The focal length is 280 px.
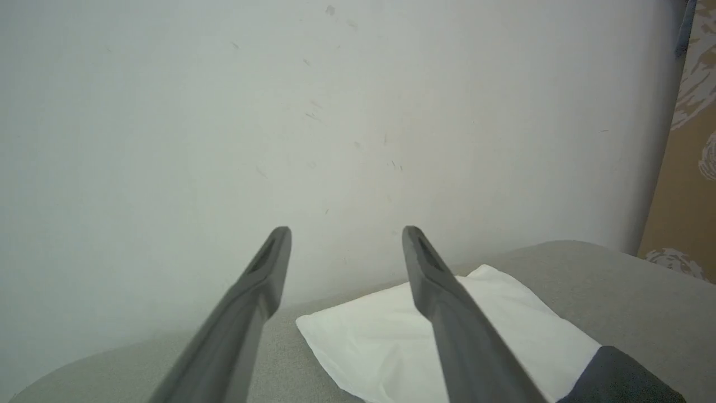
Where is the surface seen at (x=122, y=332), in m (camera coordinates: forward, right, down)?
(0.520, -0.455, 0.270)

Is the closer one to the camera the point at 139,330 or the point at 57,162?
the point at 57,162

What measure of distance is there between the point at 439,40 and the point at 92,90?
0.623 metres

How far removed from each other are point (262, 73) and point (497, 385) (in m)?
0.534

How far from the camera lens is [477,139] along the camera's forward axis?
0.632 m

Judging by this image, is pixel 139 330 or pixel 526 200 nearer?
pixel 139 330

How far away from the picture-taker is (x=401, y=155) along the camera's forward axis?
59.2 centimetres

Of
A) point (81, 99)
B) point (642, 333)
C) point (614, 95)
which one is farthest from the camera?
point (614, 95)

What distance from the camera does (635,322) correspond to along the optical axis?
0.343 m

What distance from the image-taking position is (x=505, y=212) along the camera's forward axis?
711 mm

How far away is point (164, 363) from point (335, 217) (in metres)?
0.359

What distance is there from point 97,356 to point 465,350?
58.4 centimetres

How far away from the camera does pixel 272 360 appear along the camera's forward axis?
13.90 inches

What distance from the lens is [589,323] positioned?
1.152 ft

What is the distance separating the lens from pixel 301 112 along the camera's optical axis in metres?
0.516

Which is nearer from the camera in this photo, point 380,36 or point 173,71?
point 173,71

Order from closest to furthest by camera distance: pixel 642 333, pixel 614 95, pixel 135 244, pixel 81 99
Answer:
pixel 642 333 < pixel 81 99 < pixel 135 244 < pixel 614 95

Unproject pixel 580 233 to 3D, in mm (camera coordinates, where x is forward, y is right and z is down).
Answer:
(812, 684, 118)

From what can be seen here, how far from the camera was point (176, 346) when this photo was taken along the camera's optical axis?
1.322 feet

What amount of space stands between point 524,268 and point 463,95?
0.372 m

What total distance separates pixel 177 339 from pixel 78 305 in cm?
24.2

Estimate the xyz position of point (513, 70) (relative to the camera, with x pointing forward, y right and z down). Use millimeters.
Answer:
(614, 359, -281)

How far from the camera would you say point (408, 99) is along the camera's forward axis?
1.855 feet
